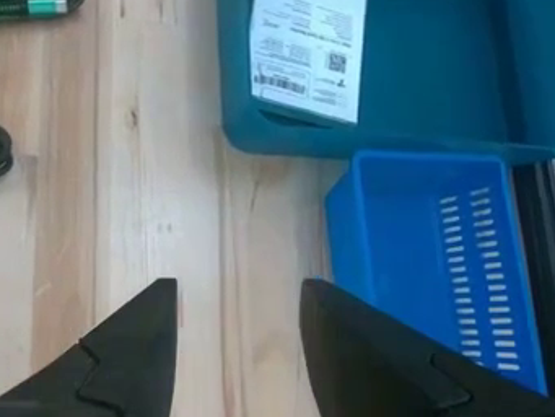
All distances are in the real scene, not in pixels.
Next, the distance between pixel 61,51 and pixel 479,67. Roughly is fine.
=> About 330mm
How far is it from pixel 114,145 over to pixel 5,297? Roughly is fine.
=> About 112mm
depth of pixel 61,51
Roughly is fine.
=> About 318mm
When you look at this photo, can you tell me which of the two, pixel 479,67 or pixel 100,390, is positioned farther away from the camera that took it?
=> Pixel 479,67
Could you estimate how far pixel 114,145 is from the camera? Roughly is fine.
=> About 320mm
Q: distance between pixel 270,391 and pixel 100,390? Roughly is fine.
=> About 287mm
please estimate depth for pixel 270,391
Roughly is fine.
=> About 330mm
What's the camera's distance to pixel 56,57? Roughly is fine.
=> About 315mm
